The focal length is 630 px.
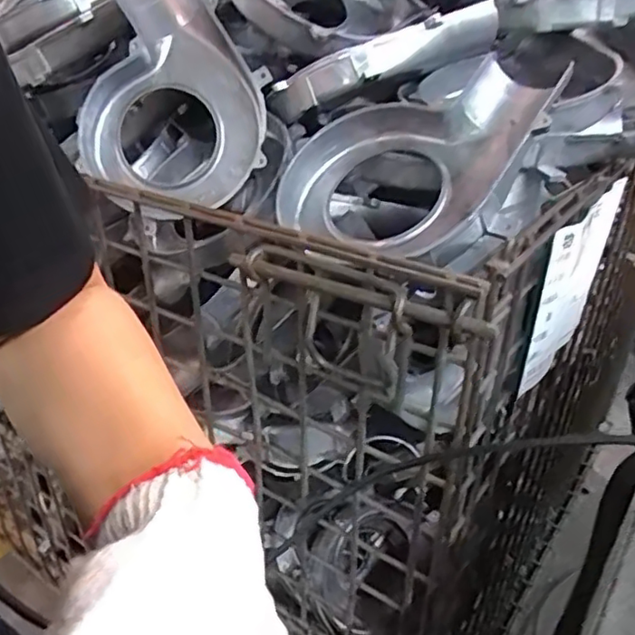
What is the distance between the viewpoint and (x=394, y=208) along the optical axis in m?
0.533

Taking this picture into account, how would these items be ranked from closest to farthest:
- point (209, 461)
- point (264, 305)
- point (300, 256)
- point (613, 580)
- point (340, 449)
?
point (209, 461) → point (613, 580) → point (300, 256) → point (264, 305) → point (340, 449)

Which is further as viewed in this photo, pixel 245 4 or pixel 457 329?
pixel 245 4

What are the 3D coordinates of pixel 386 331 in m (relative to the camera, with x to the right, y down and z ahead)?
(0.045, 0.009, 0.407)

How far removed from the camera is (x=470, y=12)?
1.761 ft

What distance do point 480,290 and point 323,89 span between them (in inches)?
9.89

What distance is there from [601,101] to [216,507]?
0.443 meters

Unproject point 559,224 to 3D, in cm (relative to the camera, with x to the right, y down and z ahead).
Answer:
(16.8, -6.5, 43.9)

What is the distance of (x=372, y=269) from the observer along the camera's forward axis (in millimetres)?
379

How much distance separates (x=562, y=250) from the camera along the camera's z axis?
48.7 cm

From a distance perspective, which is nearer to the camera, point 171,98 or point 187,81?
point 187,81

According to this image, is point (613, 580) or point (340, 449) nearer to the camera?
point (613, 580)

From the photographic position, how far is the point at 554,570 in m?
1.267

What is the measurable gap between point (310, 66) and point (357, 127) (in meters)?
0.076

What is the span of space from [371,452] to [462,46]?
0.351 metres

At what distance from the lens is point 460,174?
1.421ft

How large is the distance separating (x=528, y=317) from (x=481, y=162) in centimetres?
12.4

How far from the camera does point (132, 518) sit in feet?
0.705

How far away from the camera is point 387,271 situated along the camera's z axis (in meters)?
0.375

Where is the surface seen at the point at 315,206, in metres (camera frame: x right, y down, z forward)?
(-0.001, -0.084, 0.474)

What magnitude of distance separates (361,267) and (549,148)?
0.654ft

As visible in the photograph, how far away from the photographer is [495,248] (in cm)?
51.0

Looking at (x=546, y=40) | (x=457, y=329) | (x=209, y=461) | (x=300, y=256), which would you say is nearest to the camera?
(x=209, y=461)
